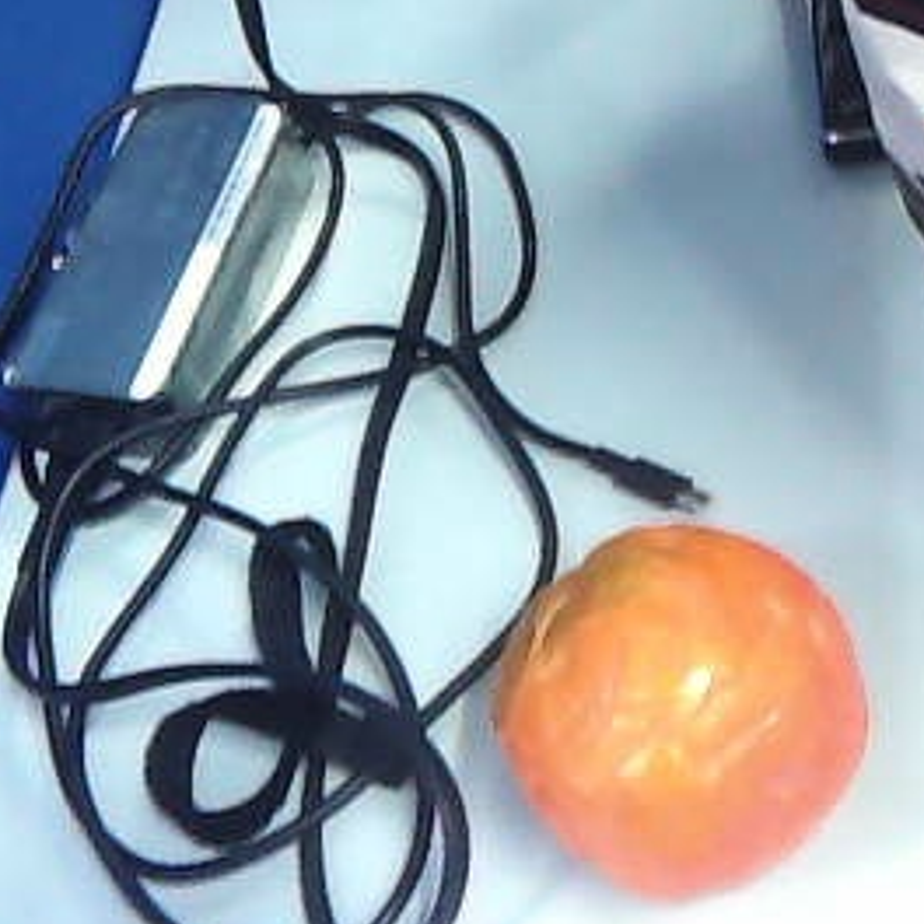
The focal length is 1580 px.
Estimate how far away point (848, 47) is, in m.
0.46
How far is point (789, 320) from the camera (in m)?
0.44
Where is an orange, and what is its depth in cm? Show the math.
Position in the image: (680, 691)
Endpoints: (545, 816), (827, 597)
Size in the image = √((827 − 545)² + (816 − 597)²) = 357 px
Actual size ≈ 6.9 cm
Depth = focal length × actual size ÷ size in the image = 1580 × 6.9 ÷ 357 = 30.5 cm
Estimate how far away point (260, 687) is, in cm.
37.5
